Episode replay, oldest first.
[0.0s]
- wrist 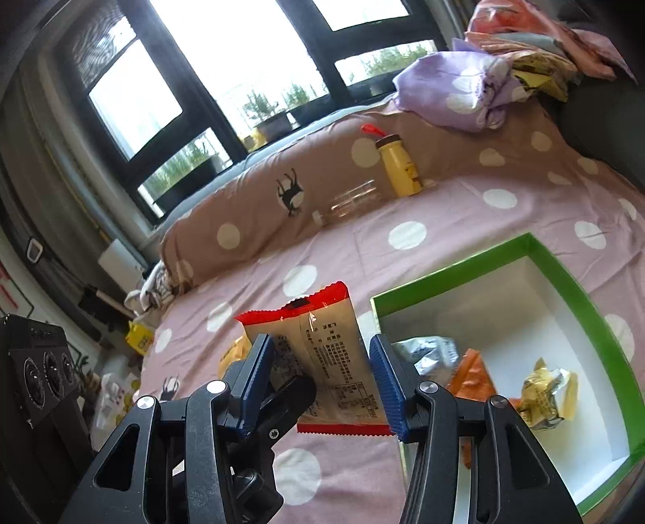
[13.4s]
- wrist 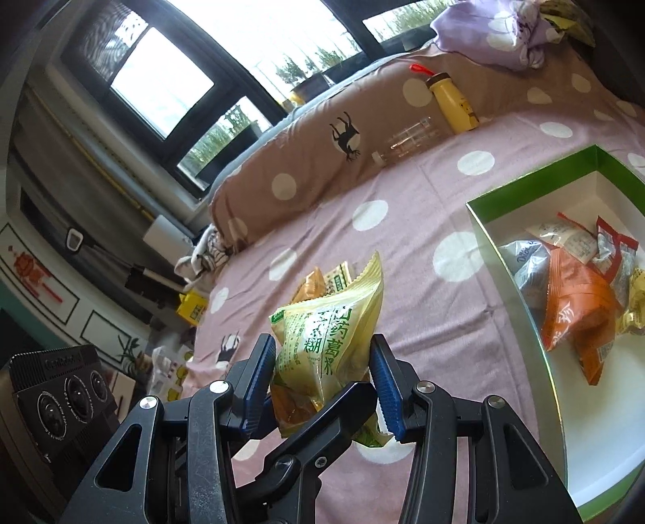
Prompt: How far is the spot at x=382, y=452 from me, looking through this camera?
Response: 17.5 cm

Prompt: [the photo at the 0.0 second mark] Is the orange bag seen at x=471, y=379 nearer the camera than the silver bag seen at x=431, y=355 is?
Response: Yes

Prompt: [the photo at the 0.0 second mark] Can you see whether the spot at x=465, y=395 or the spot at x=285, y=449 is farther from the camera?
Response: The spot at x=285, y=449

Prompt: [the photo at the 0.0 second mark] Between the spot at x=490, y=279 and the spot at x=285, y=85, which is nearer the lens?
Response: The spot at x=490, y=279

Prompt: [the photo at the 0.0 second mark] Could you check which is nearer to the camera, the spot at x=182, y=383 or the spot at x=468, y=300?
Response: The spot at x=468, y=300

